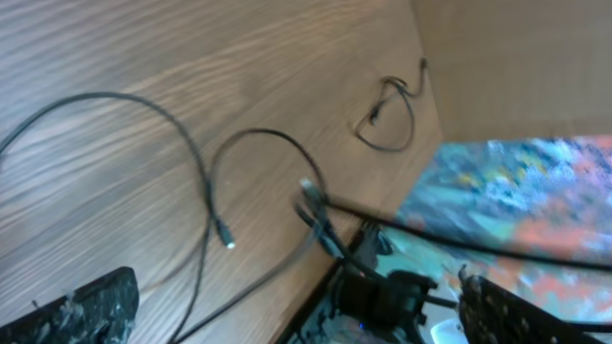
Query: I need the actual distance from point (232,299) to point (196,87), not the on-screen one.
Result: About 25.5 centimetres
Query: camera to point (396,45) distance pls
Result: About 68.4 centimetres
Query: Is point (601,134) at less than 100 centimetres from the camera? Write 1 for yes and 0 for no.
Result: 1
